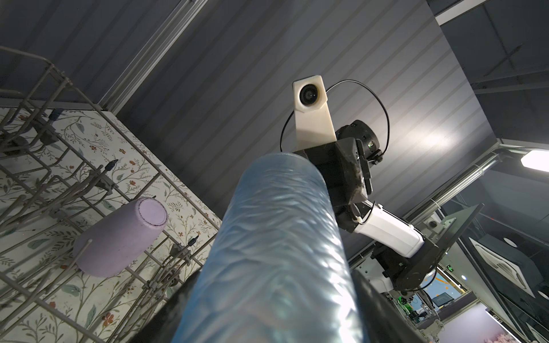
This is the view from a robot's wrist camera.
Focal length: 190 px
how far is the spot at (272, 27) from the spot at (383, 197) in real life 27.0 inches.
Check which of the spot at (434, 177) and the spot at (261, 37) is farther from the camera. The spot at (434, 177).
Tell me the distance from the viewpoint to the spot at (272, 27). 23.3 inches.
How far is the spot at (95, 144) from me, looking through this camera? 18.7 inches.
